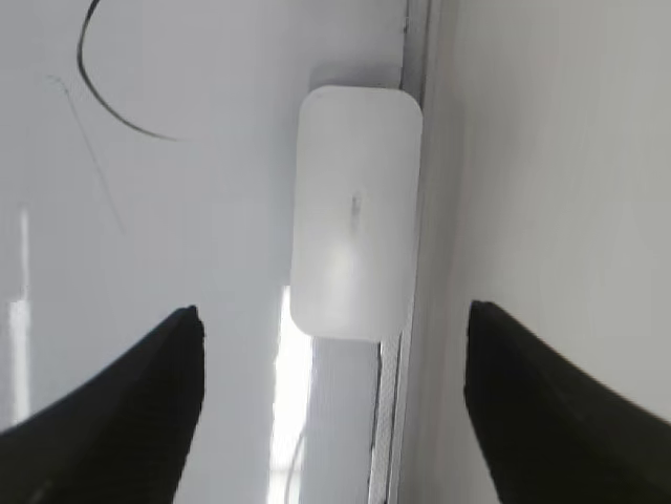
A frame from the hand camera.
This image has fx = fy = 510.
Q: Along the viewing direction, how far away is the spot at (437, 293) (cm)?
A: Approximately 30 cm.
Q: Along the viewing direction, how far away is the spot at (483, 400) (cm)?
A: Approximately 11 cm.
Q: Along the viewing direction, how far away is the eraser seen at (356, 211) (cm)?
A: Approximately 27 cm.
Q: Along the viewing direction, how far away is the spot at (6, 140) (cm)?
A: Approximately 29 cm.
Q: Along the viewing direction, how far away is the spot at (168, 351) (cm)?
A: Approximately 10 cm.
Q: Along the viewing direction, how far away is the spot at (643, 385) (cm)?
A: Approximately 30 cm.
